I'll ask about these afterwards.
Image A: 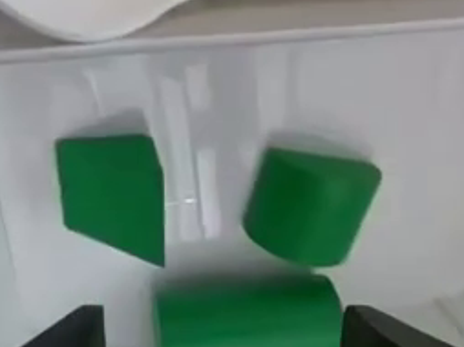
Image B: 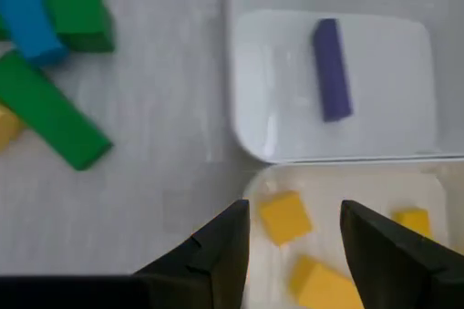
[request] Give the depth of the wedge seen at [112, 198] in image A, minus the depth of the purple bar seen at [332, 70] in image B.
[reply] -5.3 centimetres.
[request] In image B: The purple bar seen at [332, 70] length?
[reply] 8.5 centimetres.
